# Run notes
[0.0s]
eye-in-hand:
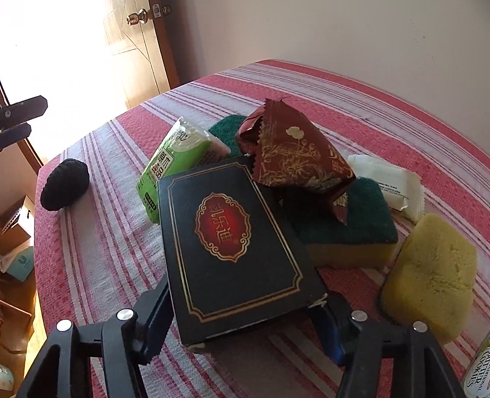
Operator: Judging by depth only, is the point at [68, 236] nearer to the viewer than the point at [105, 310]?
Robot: no
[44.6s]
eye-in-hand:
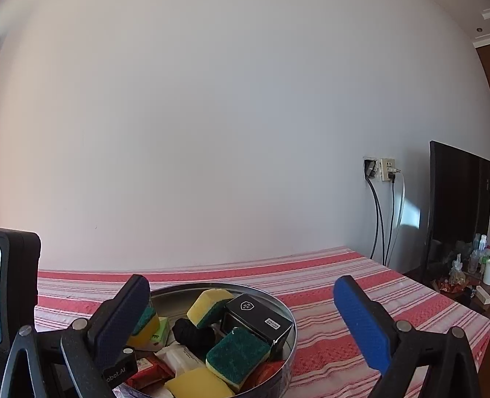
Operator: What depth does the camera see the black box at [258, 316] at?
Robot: about 0.25 m
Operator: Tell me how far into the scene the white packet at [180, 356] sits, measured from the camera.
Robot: about 0.22 m
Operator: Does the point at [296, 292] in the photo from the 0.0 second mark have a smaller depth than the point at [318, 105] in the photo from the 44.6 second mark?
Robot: yes
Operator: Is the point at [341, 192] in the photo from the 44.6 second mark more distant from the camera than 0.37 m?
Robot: yes
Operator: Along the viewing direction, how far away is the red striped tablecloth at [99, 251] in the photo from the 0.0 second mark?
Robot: about 0.16 m
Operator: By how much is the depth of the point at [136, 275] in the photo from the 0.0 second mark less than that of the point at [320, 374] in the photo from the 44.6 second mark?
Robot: 0.06 m
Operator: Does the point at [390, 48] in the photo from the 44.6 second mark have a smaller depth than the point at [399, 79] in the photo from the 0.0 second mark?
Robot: no
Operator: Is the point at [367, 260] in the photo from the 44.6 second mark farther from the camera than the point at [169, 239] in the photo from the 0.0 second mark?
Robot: yes
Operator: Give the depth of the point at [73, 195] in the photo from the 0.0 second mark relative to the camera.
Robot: about 0.21 m
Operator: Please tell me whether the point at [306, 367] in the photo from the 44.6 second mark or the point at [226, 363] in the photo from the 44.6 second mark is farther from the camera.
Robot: the point at [306, 367] in the photo from the 44.6 second mark
